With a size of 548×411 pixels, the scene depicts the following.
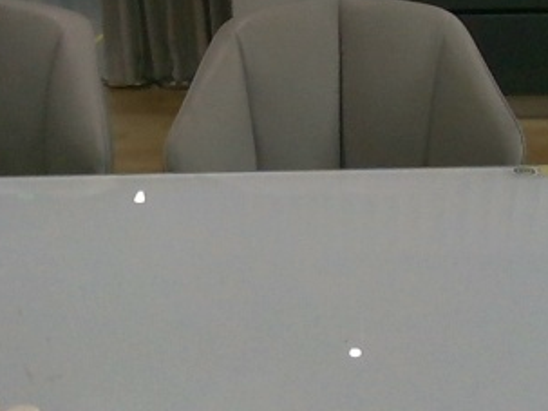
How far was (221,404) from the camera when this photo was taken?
0.501 m

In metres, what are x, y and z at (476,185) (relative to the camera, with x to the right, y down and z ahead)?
(0.239, -0.023, 0.848)

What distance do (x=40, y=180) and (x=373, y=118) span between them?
1.411 ft

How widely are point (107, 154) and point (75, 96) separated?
90 millimetres

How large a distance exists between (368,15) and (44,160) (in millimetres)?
484

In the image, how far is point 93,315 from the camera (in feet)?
2.026

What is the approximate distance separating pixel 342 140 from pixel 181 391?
532 millimetres

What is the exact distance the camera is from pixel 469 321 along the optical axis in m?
0.587

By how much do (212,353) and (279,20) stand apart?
1.838 ft

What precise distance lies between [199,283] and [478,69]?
0.494 metres

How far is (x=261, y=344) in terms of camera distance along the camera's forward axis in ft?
1.865

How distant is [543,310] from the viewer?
59.8cm

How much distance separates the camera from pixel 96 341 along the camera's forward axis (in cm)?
58.2

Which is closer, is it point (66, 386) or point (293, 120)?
point (66, 386)

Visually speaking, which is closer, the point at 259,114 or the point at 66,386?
the point at 66,386

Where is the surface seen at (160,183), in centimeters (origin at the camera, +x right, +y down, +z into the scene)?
(-13.7, -2.5, 88.1)

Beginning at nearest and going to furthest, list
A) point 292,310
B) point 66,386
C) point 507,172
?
point 66,386, point 292,310, point 507,172

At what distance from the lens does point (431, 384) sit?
514 millimetres

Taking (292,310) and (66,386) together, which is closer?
(66,386)

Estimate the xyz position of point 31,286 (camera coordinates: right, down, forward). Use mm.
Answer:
(-223, 76, 668)

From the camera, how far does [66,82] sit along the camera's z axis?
39.33 inches

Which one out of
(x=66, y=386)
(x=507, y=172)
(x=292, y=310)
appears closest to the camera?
(x=66, y=386)

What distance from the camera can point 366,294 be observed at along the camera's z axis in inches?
24.92
